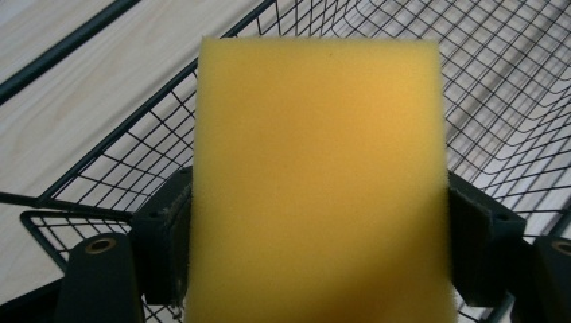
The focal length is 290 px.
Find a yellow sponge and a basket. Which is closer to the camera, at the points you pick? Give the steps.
Yellow sponge: at (319, 225), depth: about 7.2 cm
Basket: at (504, 41), depth: about 21.1 cm
Compare the depths: 7.2 < 21.1
Answer: yellow sponge
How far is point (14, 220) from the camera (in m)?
0.185
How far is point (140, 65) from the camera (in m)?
0.210
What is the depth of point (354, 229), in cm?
7.3
